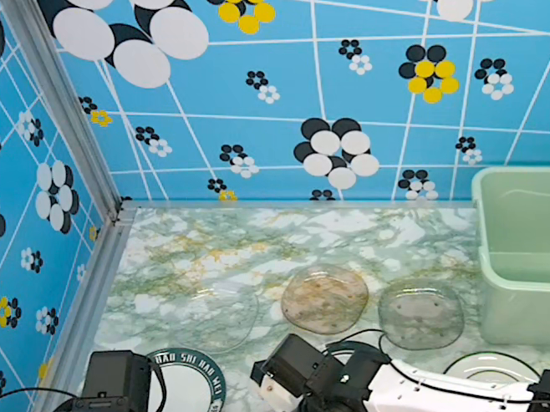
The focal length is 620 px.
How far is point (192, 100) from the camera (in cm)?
109.2
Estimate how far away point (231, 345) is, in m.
1.02
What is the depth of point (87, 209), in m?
1.20
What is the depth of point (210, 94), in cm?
108.3
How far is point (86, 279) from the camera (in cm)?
117.7
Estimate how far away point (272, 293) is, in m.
1.09
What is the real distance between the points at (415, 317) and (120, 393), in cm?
58.1
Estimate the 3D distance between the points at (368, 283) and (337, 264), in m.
0.08
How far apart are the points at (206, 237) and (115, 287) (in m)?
0.18
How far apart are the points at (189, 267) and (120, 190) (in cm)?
26.1
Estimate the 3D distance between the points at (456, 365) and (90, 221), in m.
0.76
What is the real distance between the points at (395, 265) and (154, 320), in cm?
43.7
